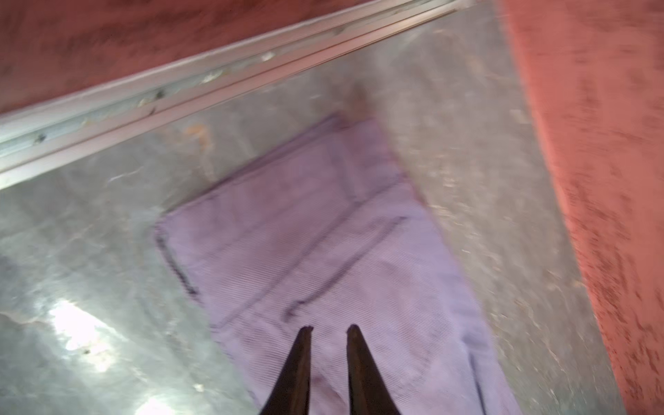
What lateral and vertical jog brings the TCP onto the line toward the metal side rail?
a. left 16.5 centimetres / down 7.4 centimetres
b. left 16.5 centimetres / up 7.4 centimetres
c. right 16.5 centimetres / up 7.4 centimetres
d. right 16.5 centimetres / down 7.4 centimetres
b. left 16.5 centimetres / up 7.4 centimetres
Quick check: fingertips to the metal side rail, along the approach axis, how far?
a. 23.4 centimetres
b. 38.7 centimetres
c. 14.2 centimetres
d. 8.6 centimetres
c. 14.2 centimetres
